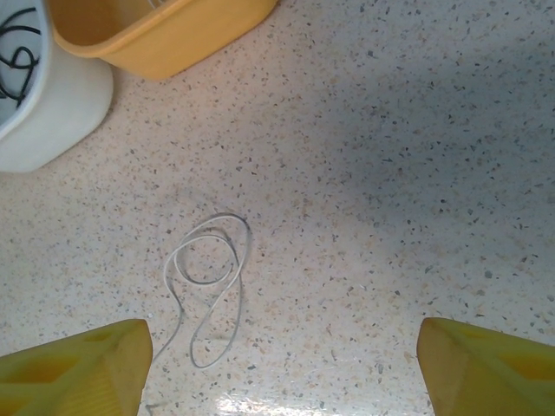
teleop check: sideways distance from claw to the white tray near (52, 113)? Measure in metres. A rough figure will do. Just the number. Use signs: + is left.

0.16

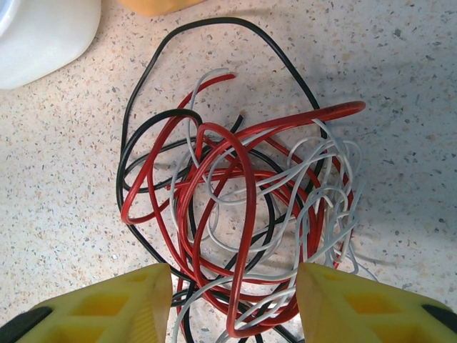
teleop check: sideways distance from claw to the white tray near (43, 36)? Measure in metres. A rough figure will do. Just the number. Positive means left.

0.12

